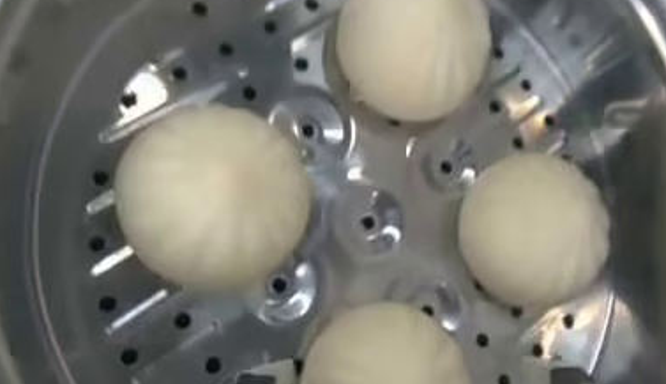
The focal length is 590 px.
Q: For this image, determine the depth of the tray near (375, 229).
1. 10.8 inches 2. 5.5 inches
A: 1. 10.8 inches
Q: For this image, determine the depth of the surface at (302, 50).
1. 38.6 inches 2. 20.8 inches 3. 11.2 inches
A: 3. 11.2 inches
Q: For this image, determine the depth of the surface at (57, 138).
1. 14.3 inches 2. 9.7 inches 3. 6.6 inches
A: 2. 9.7 inches
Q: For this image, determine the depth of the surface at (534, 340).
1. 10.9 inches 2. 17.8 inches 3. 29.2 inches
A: 1. 10.9 inches
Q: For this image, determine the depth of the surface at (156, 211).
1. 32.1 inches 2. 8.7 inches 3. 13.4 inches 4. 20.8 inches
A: 2. 8.7 inches
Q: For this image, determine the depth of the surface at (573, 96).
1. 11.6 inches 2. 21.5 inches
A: 1. 11.6 inches
